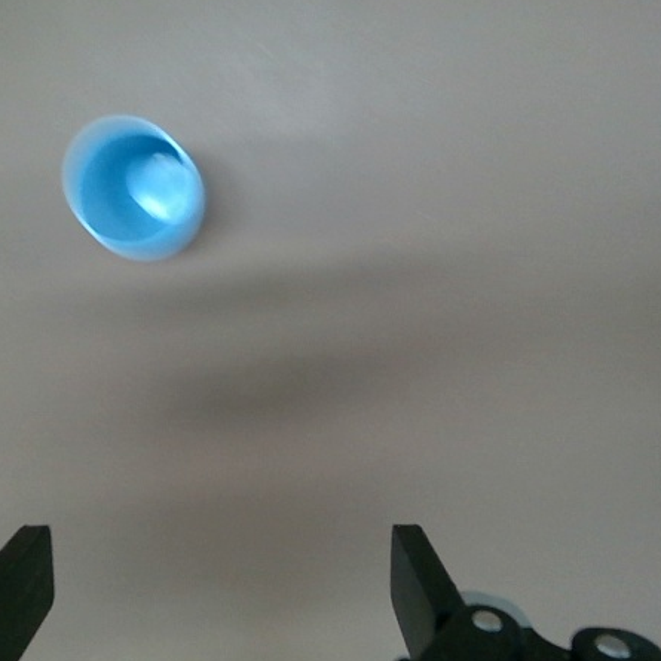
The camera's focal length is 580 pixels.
* **the blue cup at [134, 190] distance from lens:** 17 inches.
* **the blue cup at [134, 190] span across:** 5 inches.
